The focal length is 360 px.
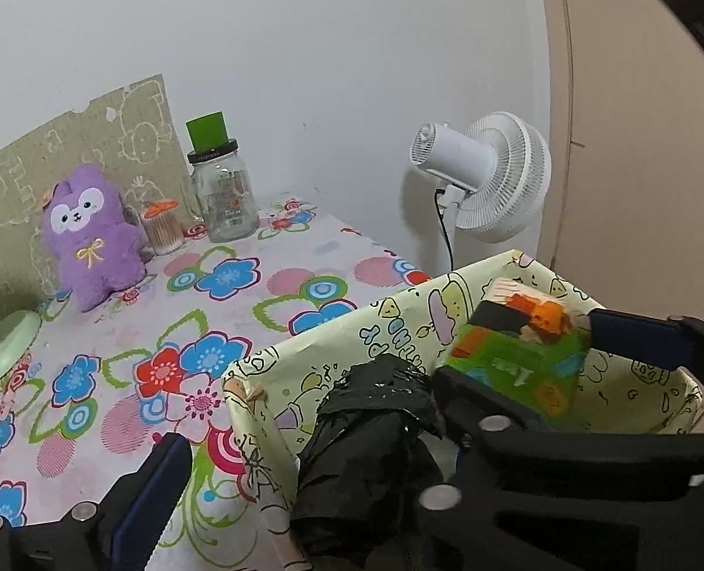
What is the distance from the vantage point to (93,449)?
0.225 meters

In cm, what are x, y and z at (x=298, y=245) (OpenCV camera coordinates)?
(-6.9, -5.3, 46.7)

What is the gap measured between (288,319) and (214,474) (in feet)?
0.542

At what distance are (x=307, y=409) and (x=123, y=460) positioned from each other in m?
0.172

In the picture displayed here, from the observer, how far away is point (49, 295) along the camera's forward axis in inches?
18.82

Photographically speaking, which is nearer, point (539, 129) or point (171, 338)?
point (171, 338)

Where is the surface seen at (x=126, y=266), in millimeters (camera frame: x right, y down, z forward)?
(-308, -36, 431)

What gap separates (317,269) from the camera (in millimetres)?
410

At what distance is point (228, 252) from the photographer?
478mm

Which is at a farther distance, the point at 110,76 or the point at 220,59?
the point at 220,59

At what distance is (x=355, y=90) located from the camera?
2.139 ft

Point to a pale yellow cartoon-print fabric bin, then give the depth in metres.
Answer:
(377, 334), 0.185 metres

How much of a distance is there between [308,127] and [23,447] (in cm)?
66.5

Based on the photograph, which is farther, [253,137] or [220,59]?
[253,137]

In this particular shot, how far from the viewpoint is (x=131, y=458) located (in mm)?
218

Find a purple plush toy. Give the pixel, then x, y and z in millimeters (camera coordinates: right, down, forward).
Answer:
(95, 234), at (-346, -84, 403)

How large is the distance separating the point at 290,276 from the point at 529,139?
1.701 feet

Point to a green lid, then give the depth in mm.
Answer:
(207, 132), 429 mm

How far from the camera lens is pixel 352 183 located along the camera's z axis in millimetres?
747

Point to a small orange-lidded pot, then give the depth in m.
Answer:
(163, 228), 0.492 m

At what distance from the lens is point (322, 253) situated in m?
0.441
